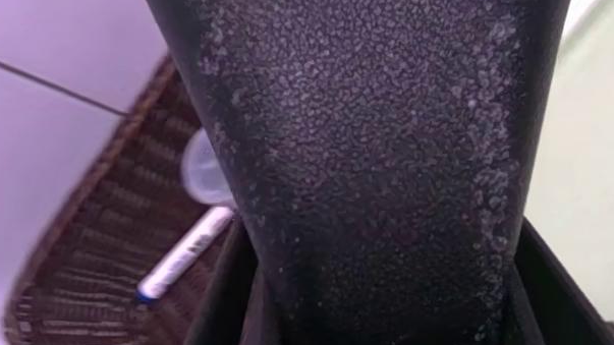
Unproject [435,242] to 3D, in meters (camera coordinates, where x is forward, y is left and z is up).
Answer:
(0.077, -0.015, -0.008)

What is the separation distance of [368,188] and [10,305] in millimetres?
469

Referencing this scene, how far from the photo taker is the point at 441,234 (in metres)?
0.077

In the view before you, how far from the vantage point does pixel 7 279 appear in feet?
1.583

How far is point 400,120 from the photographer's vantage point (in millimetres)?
70

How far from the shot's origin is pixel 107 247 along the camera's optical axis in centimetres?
48.9

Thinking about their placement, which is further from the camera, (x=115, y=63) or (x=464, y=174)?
(x=115, y=63)

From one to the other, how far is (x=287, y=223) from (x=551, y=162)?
0.353 metres

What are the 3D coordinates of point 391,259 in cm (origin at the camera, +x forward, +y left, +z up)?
(7.8, -1.0, -1.0)

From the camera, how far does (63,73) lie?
407 mm

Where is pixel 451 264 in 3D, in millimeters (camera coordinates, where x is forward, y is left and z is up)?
(79, -18, -11)

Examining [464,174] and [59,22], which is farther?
[59,22]

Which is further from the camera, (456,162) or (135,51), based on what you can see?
(135,51)

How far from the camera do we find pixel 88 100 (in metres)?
0.428

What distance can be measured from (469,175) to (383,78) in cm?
1.5

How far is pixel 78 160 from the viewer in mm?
454

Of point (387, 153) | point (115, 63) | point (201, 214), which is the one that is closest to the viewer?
point (387, 153)

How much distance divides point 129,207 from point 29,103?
108 mm

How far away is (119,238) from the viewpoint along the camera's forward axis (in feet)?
1.606

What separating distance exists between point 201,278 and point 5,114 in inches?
7.27

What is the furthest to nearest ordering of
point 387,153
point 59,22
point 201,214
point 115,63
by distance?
1. point 201,214
2. point 115,63
3. point 59,22
4. point 387,153

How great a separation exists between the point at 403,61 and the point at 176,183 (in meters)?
0.436

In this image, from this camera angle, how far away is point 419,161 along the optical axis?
7.2 cm
